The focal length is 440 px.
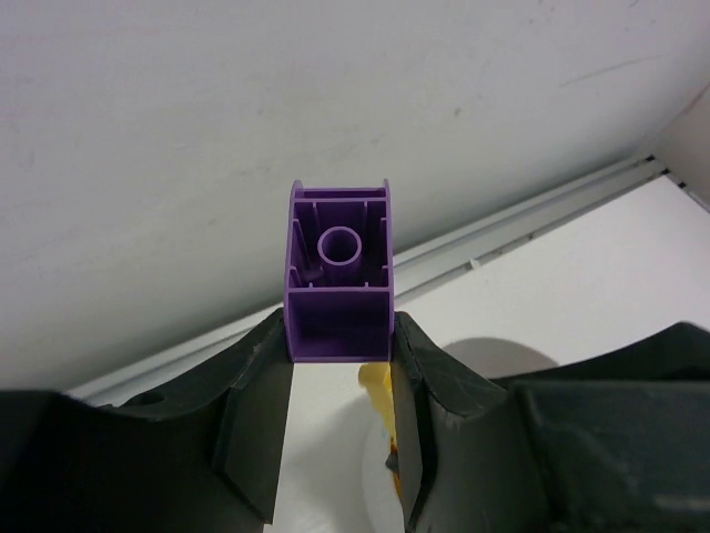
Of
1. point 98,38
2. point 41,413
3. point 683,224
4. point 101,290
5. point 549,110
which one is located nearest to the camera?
point 41,413

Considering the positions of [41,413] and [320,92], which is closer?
[41,413]

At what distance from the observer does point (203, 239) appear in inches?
11.74

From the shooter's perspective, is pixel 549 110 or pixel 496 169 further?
pixel 496 169

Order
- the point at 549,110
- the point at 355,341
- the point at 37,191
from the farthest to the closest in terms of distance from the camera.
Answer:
the point at 549,110
the point at 37,191
the point at 355,341

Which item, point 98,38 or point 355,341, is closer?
point 355,341

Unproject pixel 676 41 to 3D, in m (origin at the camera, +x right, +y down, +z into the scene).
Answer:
(0.339, -0.246, 0.457)

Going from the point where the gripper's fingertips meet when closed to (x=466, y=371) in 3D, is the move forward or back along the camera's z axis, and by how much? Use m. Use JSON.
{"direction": "back", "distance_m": 0.058}

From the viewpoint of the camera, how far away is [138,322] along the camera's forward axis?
32.7 centimetres

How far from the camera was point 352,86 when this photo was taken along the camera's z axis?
26.4 centimetres

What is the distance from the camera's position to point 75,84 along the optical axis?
18.0 cm

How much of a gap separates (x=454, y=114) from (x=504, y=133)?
9.3cm

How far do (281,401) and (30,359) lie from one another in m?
0.262

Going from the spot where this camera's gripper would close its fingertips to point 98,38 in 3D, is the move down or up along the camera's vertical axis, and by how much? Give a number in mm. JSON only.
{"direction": "up", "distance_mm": 110}

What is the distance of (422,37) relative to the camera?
263 millimetres

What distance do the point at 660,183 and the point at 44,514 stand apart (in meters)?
0.736

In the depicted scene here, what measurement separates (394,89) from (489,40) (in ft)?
0.261

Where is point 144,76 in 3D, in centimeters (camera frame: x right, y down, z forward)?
(-9.6, -8.8, 19.2)

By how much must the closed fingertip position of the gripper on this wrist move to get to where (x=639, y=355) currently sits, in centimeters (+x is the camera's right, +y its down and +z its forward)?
(11.3, 1.5, 1.4)

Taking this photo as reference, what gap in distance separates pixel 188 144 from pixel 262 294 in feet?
0.606

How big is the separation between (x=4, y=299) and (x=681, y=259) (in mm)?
651

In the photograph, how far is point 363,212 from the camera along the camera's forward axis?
137mm

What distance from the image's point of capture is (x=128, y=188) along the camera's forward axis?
0.232 metres

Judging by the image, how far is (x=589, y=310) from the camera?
438 millimetres

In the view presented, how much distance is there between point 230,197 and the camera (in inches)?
11.02

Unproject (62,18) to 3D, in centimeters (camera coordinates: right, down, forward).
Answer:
(-11.0, -9.5, 16.0)

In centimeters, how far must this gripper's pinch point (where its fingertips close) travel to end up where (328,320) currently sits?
1.1
